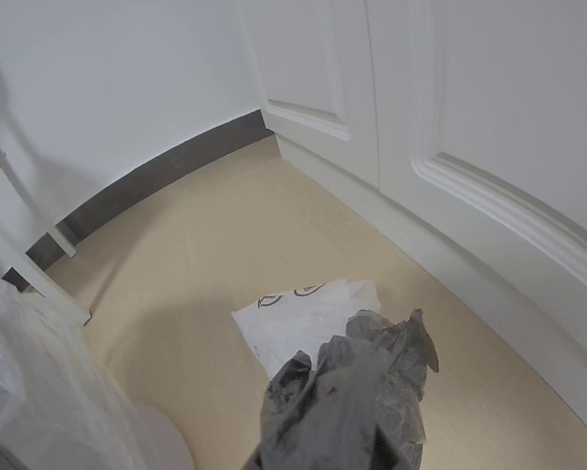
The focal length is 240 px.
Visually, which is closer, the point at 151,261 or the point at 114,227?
the point at 151,261

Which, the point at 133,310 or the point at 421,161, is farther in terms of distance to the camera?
the point at 133,310

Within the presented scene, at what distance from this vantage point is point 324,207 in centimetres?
42.2

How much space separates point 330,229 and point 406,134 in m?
0.208

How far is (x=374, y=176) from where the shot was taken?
0.263 metres

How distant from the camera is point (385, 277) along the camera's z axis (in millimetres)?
284

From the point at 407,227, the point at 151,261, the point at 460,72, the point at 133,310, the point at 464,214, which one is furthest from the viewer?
the point at 151,261

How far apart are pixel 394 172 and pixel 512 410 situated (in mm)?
265

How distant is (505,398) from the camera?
140 mm

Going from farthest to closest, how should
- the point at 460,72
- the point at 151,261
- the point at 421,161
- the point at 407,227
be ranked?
the point at 151,261 > the point at 407,227 > the point at 421,161 > the point at 460,72

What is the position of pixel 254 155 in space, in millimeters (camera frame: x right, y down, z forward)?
(-116, -232, 692)

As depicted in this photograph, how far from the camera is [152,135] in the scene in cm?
63.5

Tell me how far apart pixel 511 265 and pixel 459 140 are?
0.327ft

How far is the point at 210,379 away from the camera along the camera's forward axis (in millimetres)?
245

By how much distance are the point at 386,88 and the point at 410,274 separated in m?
0.211

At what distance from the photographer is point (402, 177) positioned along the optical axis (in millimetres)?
217

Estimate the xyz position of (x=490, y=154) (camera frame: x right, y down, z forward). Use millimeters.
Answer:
(126, -56, 122)

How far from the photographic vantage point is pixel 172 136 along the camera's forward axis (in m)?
0.663

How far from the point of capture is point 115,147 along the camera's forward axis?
598 millimetres

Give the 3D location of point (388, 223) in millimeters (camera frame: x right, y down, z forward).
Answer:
(126, -16, 303)

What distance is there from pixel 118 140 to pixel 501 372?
925 mm

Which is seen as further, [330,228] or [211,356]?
[330,228]

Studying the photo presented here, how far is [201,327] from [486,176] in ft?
1.150
